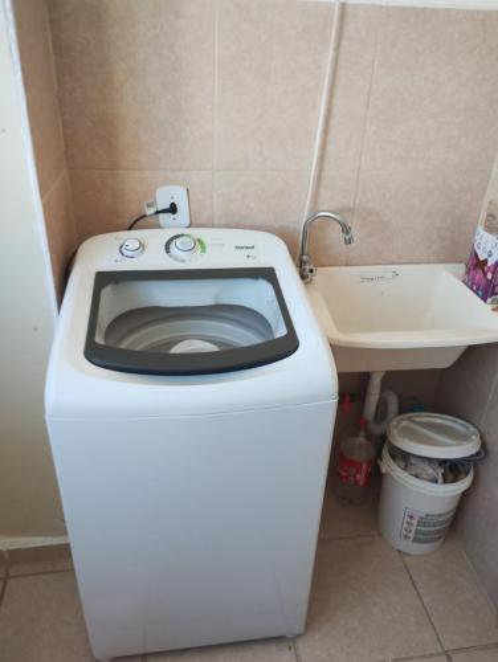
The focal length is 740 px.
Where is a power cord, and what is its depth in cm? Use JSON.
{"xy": [152, 212], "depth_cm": 195.9}
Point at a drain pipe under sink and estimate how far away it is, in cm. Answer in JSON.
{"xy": [375, 403], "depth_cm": 226.3}
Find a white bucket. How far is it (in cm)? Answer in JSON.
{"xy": [416, 507], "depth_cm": 211.4}
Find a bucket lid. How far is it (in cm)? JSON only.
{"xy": [433, 436], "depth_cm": 216.1}
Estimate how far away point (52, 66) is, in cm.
176.9
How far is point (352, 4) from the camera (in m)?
1.797
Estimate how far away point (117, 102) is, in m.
1.828
